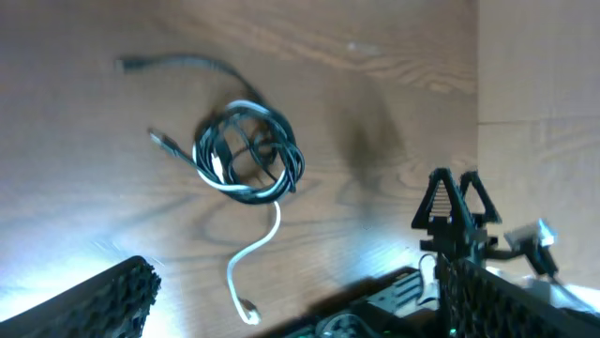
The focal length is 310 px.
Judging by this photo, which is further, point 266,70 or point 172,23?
point 266,70

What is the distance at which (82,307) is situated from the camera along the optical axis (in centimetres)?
6.5

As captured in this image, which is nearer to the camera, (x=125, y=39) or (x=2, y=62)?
(x=2, y=62)

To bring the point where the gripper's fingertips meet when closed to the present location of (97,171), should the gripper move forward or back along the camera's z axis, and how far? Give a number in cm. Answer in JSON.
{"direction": "forward", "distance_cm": 19.6}

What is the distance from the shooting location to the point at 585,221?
0.702 m

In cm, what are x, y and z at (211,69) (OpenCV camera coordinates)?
(-10.8, -11.7, 36.0)

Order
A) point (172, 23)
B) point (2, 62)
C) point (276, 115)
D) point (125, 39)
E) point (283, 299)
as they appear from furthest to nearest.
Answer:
point (283, 299) > point (276, 115) > point (172, 23) > point (125, 39) > point (2, 62)

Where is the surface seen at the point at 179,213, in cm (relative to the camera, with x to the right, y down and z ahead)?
(-13.8, 5.0, 34.2)

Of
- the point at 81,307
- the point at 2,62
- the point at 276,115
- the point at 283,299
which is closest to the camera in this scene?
the point at 81,307

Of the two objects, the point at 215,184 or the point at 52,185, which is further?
the point at 215,184

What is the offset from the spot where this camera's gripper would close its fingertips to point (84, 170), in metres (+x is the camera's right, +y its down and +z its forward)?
(-0.204, -0.032, 0.189)

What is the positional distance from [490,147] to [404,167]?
384mm

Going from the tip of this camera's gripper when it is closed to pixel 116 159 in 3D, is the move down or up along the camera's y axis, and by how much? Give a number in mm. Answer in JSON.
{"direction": "up", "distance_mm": 43}

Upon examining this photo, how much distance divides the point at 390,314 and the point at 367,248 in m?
0.121

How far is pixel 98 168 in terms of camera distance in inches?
11.49

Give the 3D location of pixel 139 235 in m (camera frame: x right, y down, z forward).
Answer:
(-0.170, 0.069, 0.316)

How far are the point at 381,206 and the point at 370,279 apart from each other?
13.7cm

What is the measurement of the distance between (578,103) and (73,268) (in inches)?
38.63

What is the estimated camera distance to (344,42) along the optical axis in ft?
1.649

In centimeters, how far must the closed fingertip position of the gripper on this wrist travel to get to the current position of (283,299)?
37.7

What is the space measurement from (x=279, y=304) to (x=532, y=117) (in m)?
0.771

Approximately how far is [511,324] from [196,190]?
334mm

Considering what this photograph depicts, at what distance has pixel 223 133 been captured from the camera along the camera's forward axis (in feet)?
1.219

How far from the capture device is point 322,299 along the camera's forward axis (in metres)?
0.487

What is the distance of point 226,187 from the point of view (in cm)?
35.3

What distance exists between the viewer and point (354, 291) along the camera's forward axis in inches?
21.16

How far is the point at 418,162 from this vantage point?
66.1 centimetres
